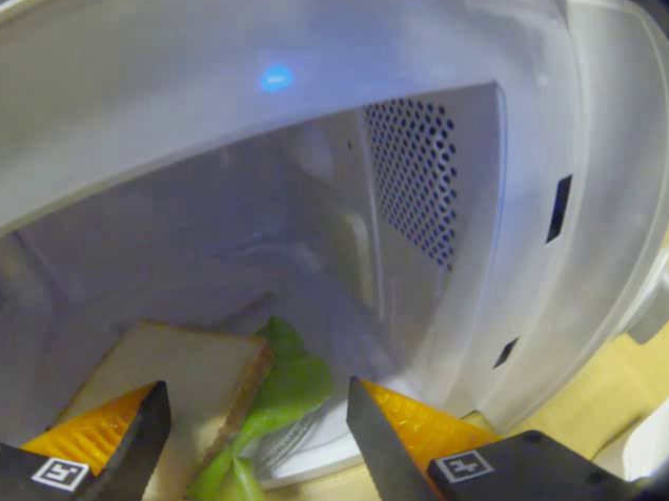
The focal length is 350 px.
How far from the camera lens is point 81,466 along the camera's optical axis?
0.049 metres

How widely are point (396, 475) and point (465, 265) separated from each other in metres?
0.080

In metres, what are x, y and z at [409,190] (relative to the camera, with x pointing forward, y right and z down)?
(0.124, 0.029, -0.025)

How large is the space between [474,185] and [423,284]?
6.1 centimetres

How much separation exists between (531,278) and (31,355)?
0.332 meters

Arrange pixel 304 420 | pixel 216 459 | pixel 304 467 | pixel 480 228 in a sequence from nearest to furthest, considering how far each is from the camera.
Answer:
pixel 480 228 < pixel 216 459 < pixel 304 467 < pixel 304 420

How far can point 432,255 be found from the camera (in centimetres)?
12.6

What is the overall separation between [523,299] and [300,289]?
174 mm

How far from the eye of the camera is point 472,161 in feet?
0.282

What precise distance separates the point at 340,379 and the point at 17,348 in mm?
258

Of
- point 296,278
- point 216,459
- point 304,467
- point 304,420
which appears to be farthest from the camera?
point 296,278

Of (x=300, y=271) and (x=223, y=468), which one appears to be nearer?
(x=223, y=468)

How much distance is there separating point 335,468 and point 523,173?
0.633 ft

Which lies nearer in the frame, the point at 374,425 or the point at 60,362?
the point at 374,425

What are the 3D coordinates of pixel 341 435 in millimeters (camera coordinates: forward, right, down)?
(165, 10, 117)

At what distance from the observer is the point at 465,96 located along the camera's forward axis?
0.075 metres

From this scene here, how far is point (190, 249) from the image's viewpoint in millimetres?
292

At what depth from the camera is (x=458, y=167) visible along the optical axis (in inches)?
3.68

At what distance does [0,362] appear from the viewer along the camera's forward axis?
0.482 ft

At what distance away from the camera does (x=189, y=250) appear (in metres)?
0.292

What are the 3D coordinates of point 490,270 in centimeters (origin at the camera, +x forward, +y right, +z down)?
(9.7, 4.9, 0.7)

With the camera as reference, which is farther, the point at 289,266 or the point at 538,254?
the point at 289,266

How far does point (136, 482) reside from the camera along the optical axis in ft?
0.221
